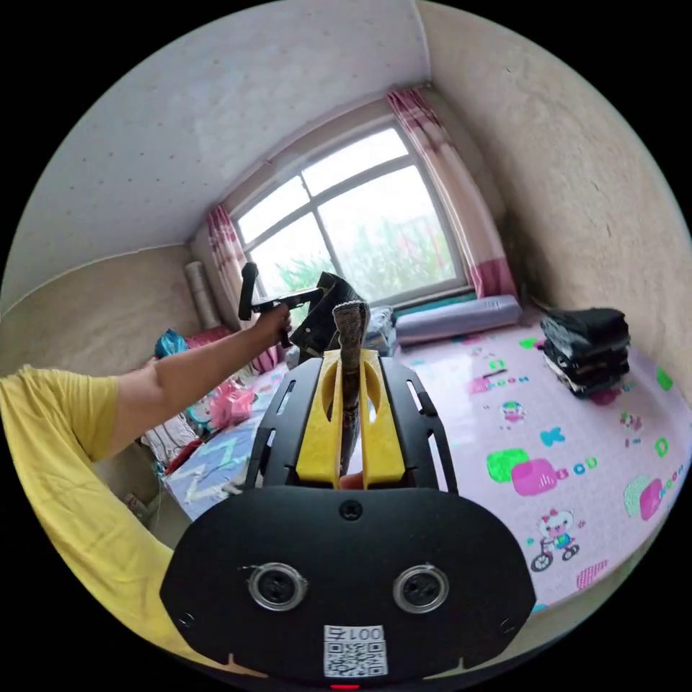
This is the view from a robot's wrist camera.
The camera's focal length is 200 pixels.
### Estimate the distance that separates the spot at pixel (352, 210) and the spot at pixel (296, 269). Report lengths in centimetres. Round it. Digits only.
86

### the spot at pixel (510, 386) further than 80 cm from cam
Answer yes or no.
No.

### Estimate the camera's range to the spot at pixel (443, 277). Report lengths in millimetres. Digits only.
1580

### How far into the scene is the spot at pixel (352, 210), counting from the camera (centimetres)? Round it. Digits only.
160

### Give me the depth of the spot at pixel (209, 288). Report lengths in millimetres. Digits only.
2229

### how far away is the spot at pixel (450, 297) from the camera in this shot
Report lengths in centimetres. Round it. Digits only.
149

